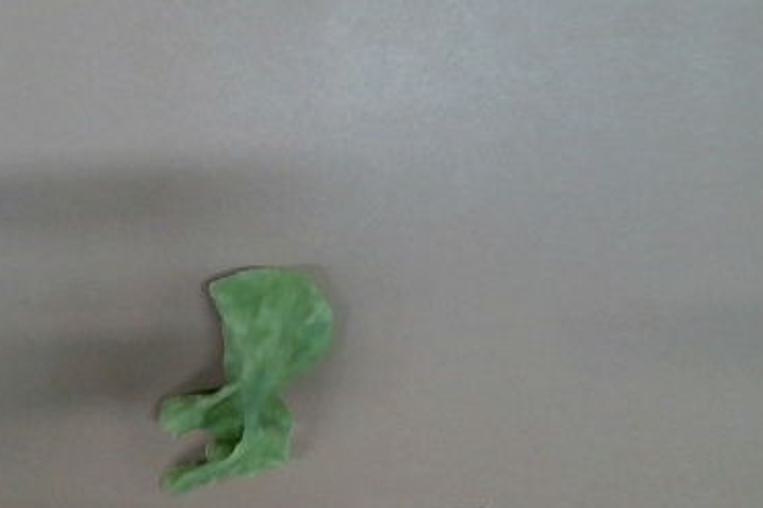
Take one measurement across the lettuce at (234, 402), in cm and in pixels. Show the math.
Real size ~ 12.2 cm
Endpoints: (202, 486), (286, 269)
Size in pixels = sqrt((286 - 202)**2 + (486 - 269)**2) = 233 px
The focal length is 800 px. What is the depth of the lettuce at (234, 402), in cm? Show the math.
Depth = focal length * real size / size in pixels = 800 * 12.2 / 233 = 41.9 cm
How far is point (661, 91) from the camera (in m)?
0.386
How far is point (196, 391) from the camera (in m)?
0.412
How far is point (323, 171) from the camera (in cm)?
39.5
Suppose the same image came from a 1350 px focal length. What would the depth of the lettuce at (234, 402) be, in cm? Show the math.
Depth = focal length * real size / size in pixels = 1350 * 12.2 / 233 = 70.7 cm
